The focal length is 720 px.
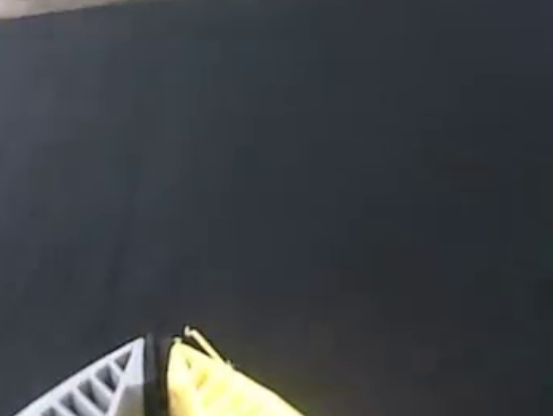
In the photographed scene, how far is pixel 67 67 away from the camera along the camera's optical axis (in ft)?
1.218

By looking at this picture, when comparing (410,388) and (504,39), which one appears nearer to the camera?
(410,388)

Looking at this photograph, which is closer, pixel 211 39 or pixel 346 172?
pixel 346 172

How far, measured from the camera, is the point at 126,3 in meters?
0.412

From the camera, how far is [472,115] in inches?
12.41

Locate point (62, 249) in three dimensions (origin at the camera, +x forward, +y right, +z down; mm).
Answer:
(283, -85, 16)

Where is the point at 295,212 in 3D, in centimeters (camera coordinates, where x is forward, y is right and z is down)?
(28.5, 0.7, 0.2)

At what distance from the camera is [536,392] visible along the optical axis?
0.231 m

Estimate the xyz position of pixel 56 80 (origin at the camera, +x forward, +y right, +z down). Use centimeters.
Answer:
(36.5, -11.3, -6.6)

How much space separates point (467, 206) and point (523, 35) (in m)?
0.112

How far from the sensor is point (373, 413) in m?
0.231

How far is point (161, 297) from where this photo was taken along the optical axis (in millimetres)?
264

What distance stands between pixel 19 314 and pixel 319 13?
0.219 meters

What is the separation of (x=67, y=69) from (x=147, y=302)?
164 mm

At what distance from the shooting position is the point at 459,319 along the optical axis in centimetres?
25.1

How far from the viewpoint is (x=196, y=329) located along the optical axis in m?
0.254

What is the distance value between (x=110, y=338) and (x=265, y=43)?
0.593 ft

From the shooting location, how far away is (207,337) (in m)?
0.252

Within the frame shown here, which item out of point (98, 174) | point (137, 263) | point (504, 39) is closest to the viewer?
point (137, 263)

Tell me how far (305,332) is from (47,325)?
0.311ft

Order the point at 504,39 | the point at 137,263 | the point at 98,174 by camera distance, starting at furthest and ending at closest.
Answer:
1. the point at 504,39
2. the point at 98,174
3. the point at 137,263

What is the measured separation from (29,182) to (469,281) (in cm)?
18.5

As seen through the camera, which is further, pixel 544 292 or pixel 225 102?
pixel 225 102
